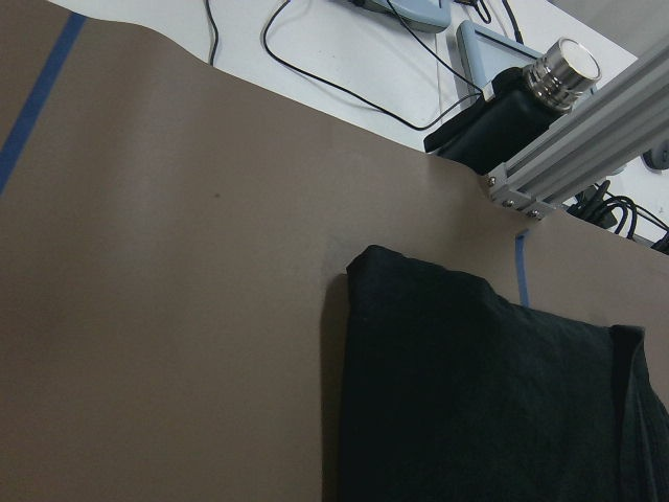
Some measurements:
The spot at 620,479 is 1.9 cm above the tabletop.
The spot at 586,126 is 10.3 cm above the tabletop.
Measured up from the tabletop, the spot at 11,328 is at 0.0 cm.
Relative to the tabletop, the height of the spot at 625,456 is 2.1 cm.
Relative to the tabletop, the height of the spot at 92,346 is 0.0 cm.
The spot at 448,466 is 1.8 cm above the tabletop.
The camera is 28.8 cm above the tabletop.
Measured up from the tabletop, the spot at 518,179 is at 3.5 cm.
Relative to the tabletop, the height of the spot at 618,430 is 2.0 cm.
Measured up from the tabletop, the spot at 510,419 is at 2.3 cm.
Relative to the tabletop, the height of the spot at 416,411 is 1.6 cm.
